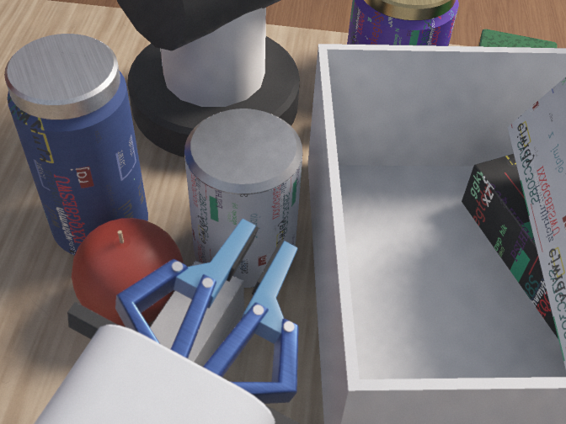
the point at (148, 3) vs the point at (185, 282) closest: The point at (185, 282).
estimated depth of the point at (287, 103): 59.6 centimetres.
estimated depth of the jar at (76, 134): 43.2 centimetres.
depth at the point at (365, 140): 57.4 centimetres.
